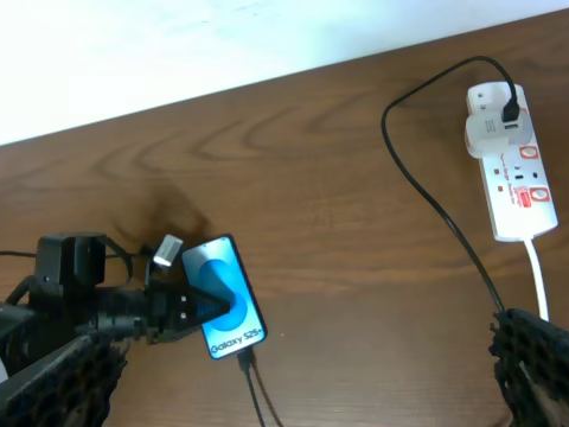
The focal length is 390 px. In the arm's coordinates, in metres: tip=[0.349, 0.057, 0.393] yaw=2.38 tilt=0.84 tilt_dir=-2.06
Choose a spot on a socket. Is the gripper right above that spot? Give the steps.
Socket: at (516, 183)
Spot straight below the gripper: (391, 361)
Gap right in the picture ≈ 0.160 m
Gap up in the picture ≈ 0.196 m
Picture right, in the arm's axes = (cos(yaw), sin(yaw)) = (cos(2.38), sin(2.38)) = (-0.724, 0.690)
Picture up, in the arm's axes = (-sin(yaw), cos(yaw)) = (-0.690, -0.724)
Move = gap right · picture right + gap up · picture up = 0.160 · (-0.724, 0.690) + 0.196 · (-0.690, -0.724) = (-0.251, -0.032) m
Target = tip + move = (0.349, 0.057) + (-0.251, -0.032) = (0.098, 0.025) m
Length of the move = √((-0.251)² + (-0.032)²) = 0.253 m
Lined up (within 0.02 m)? 0.253 ≥ 0.02, so no
